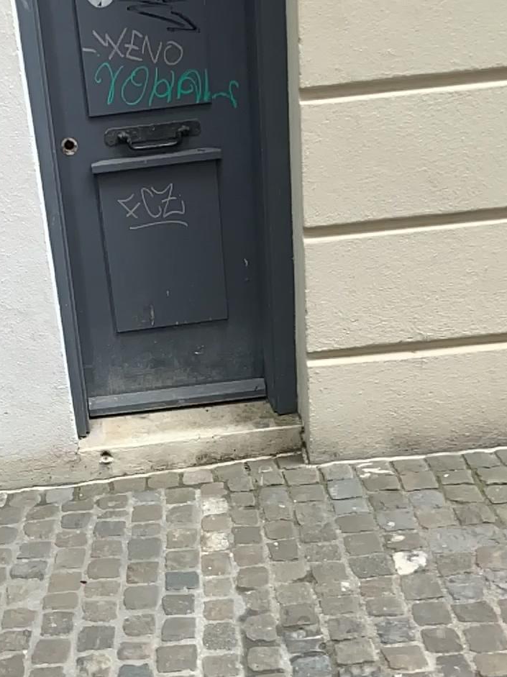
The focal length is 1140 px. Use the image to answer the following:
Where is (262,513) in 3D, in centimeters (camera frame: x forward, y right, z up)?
(325, 3, -50)

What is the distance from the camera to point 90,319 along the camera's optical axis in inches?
142

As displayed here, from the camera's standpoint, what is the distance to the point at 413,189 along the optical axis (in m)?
3.26

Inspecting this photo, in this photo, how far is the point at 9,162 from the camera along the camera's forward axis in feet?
10.4

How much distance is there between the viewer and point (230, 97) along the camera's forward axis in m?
3.42

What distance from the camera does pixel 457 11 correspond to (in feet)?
10.2

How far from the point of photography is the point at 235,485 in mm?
3394

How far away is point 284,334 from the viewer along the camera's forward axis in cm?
368

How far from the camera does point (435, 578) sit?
2912 millimetres

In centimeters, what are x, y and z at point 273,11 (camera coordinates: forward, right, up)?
(327, 5, 91)

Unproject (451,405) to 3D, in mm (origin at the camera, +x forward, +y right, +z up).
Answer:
(3487, 594, -204)

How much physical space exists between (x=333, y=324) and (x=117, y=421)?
78 centimetres

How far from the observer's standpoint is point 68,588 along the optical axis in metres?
2.97
